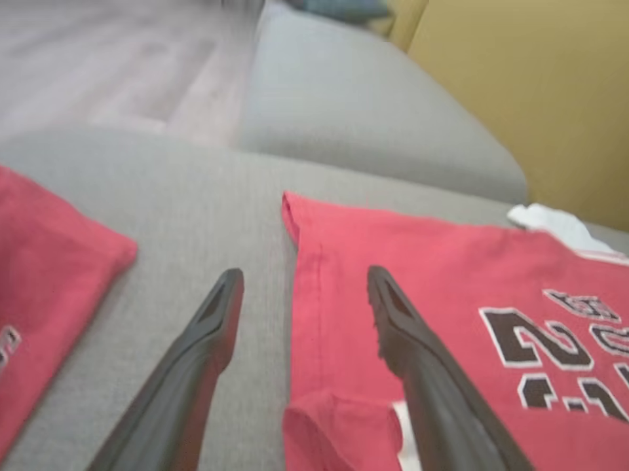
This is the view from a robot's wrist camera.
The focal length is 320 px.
**Question:** How far is it from the spot at (95, 329) over to the spot at (584, 229)?
[A] 12 cm [B] 6 cm [C] 25 cm [D] 52 cm
**Answer:** D

**Question:** Compute the depth of the spot at (192, 176) in camera coordinates.
[A] 28 cm [B] 53 cm [C] 101 cm
**Answer:** A

**Question:** depth of the spot at (381, 241)
[A] 15 cm [B] 26 cm
**Answer:** B

**Question:** Report the depth value at the spot at (238, 89).
[A] 76 cm [B] 150 cm
**Answer:** B

